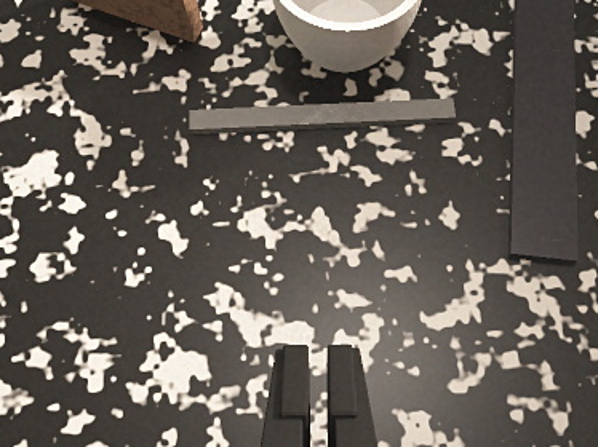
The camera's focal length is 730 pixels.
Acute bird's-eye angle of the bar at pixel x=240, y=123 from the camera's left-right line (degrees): 2
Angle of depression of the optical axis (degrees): 67
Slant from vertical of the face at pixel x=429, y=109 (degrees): 89
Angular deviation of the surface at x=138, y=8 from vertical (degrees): 0
